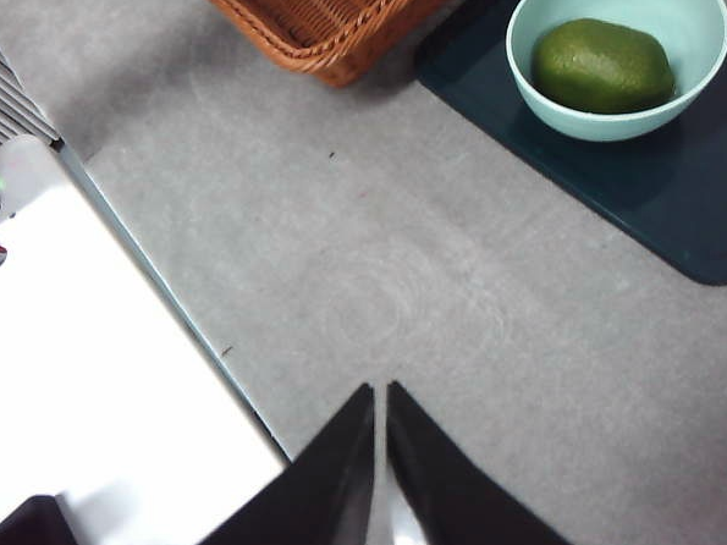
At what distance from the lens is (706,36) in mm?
311

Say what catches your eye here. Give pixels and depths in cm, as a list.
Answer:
- teal bowl (698, 27): 31.7 cm
- dark tray (698, 210): 32.0 cm
- avocado (602, 66): 31.4 cm

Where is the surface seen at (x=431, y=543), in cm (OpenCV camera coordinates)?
(0.9, 3.6, 7.3)

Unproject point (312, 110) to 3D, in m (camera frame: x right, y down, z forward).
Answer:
(-0.040, -0.125, 0.426)

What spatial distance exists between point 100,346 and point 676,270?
1.242 ft

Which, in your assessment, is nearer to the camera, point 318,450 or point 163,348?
point 318,450

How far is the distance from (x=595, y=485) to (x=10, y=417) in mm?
383

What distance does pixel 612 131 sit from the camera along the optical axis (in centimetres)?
30.9

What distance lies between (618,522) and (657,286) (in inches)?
5.15

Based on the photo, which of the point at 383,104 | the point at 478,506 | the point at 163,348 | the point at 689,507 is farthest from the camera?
the point at 383,104

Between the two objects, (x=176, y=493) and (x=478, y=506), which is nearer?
(x=478, y=506)

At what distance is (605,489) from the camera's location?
28.6 cm

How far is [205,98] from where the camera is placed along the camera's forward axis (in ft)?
1.506

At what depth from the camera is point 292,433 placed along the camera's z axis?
0.340m

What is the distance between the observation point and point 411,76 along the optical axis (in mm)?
414

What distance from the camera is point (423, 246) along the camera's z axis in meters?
0.361

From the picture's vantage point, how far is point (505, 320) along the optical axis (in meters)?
0.330

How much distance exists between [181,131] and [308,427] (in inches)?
10.42
